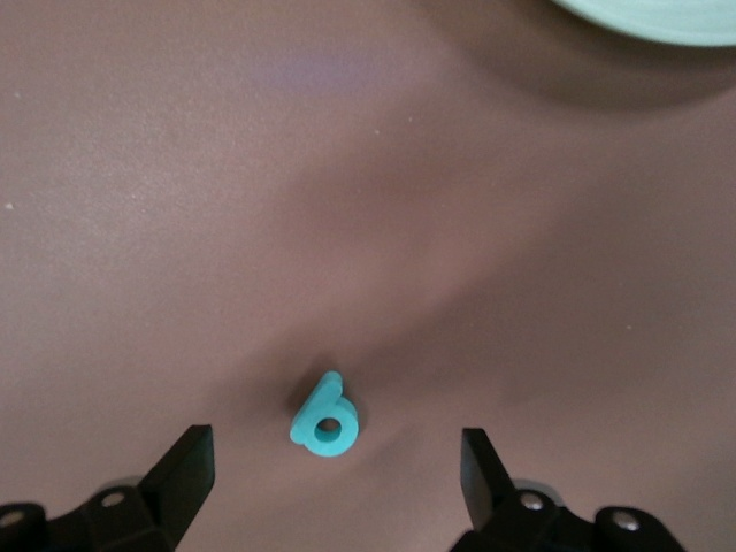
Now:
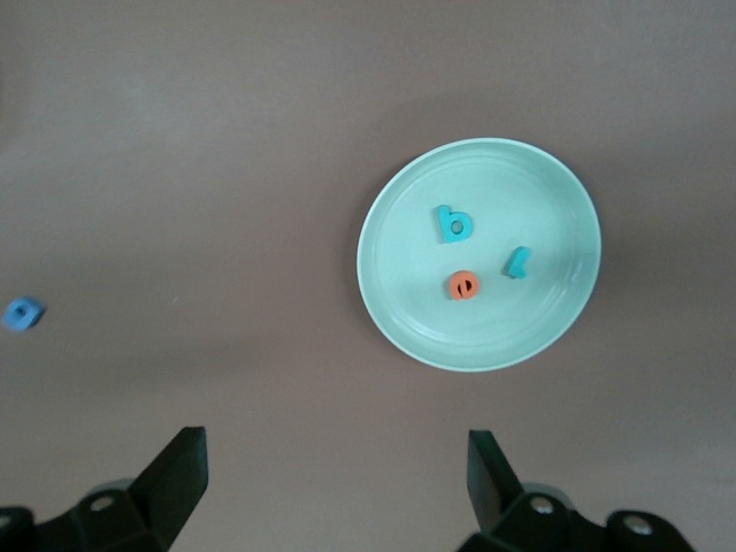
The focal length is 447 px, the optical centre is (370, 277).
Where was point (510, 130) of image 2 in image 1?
out of view
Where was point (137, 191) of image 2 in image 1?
out of view
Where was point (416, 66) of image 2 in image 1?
out of view
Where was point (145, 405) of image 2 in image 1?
[72, 495]
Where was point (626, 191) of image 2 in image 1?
out of view
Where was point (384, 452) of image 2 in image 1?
[638, 382]
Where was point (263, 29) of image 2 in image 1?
out of view
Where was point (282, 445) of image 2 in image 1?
[403, 463]
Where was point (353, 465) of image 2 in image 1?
[578, 442]
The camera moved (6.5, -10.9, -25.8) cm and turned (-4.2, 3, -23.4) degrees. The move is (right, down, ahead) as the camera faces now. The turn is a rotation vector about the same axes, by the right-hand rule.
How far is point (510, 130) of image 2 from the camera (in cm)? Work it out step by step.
Match in image 1: out of view, so can't triangulate
Depth ~ 35.6 cm
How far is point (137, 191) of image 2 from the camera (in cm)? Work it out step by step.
Match in image 1: out of view, so can't triangulate
Depth ~ 37.9 cm
